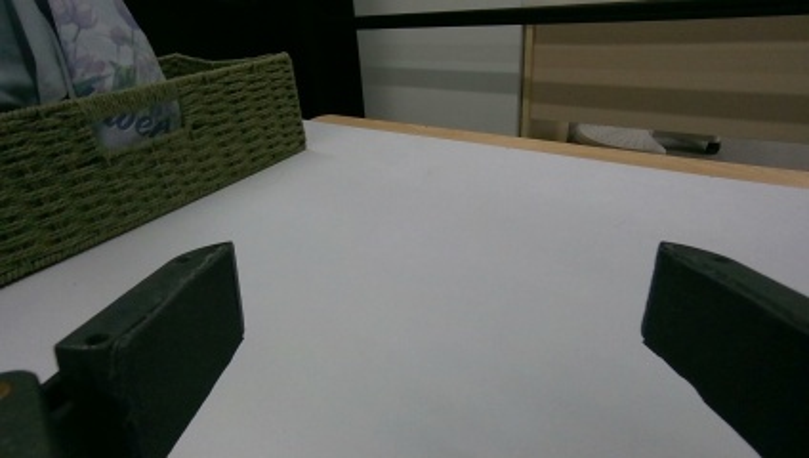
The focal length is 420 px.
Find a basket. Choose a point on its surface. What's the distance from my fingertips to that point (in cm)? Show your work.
Where the fingertips would meet: at (436, 260), depth ~ 11.2 cm
Basket: at (82, 191), depth ~ 34.6 cm
Ahead = object depth - fingertip depth = 34.6 - 11.2 = 23.4 cm
Right of the fingertips ~ -27.9 cm
Down from the fingertips ~ -4.1 cm
Distance = sqrt(ahead**2 + right**2 + down**2) = sqrt(23.4**2 + (-27.9)**2 + (-4.1)**2) = 36.6 cm
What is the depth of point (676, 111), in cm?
133.8
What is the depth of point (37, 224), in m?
0.327
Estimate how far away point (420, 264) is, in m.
0.297
